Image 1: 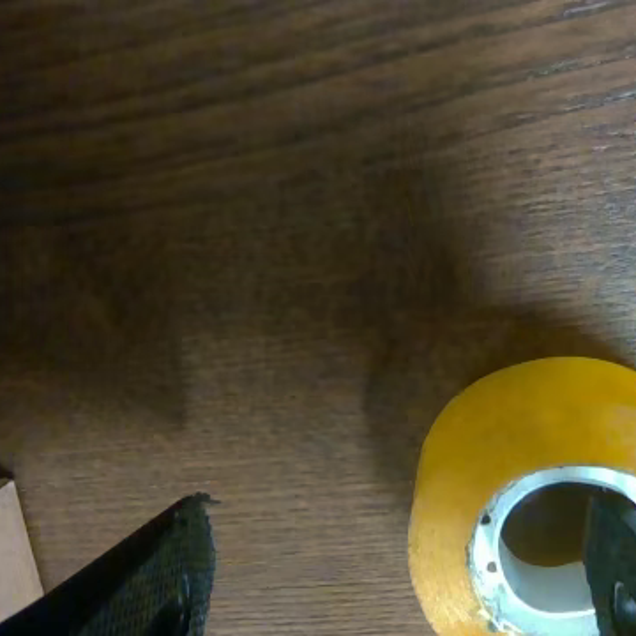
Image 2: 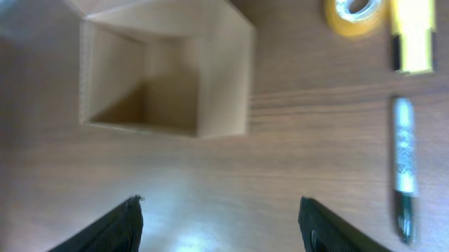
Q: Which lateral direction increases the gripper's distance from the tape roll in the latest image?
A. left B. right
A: A. left
